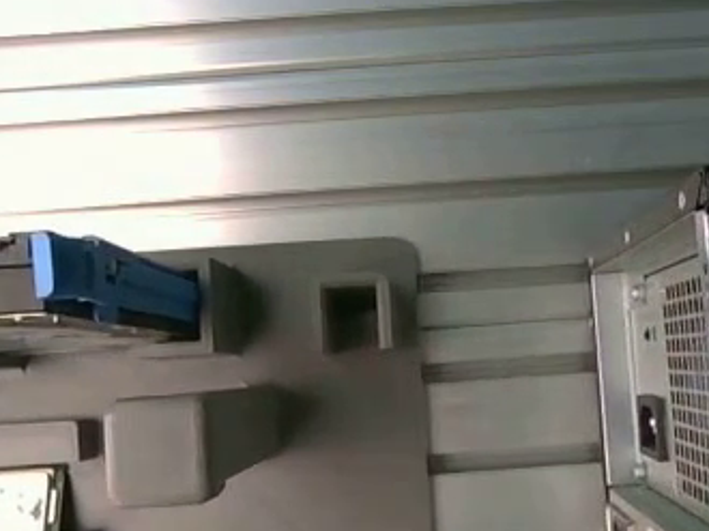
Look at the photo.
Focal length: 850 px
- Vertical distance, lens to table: 0.375 metres
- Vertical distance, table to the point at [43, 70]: 0.000 metres
